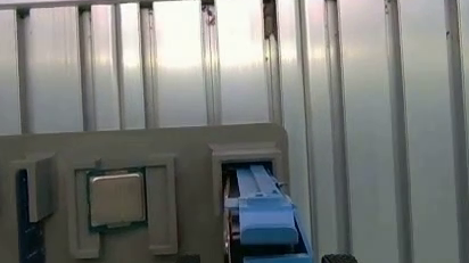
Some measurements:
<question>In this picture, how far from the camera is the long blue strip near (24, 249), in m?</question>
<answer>The depth is 0.257 metres.</answer>
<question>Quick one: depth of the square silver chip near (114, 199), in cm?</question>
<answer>The depth is 27.2 centimetres.</answer>
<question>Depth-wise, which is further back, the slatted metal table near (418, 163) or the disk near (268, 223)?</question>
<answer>The more distant is the slatted metal table.</answer>
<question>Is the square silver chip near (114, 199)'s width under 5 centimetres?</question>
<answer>Yep</answer>
